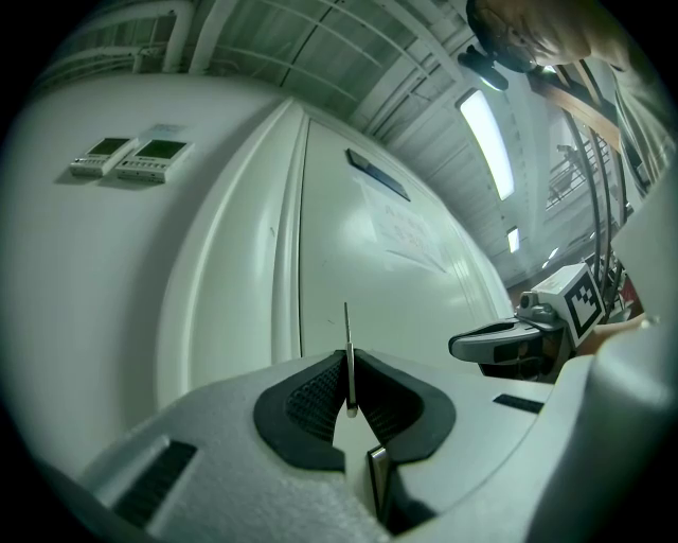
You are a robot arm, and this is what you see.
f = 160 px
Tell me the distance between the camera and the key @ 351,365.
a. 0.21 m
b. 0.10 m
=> b
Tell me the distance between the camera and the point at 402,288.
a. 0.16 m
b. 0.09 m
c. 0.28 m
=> c
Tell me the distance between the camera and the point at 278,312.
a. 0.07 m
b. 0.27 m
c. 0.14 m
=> c
